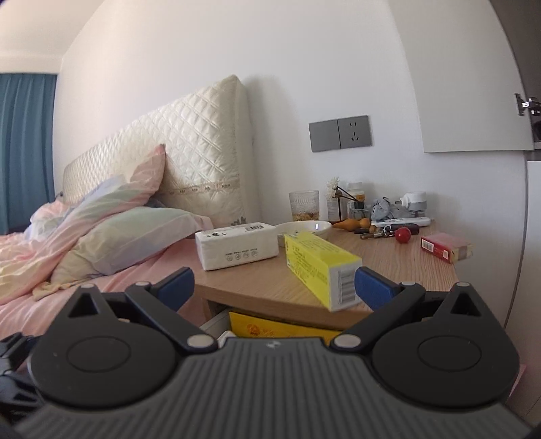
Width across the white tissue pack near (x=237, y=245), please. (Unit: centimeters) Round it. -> Best guess: 7 cm.
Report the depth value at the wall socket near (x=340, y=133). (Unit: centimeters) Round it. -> The camera is 64 cm from the wall socket near (x=340, y=133).
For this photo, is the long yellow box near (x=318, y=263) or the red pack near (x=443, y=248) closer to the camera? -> Going with the long yellow box.
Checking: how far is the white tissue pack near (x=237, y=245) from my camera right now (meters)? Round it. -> Maybe 0.40 m.
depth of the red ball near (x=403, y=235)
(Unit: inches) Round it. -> The camera is 16 in from the red ball near (x=403, y=235).
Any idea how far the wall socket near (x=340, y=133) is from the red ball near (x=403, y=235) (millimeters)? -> The distance is about 350 mm.
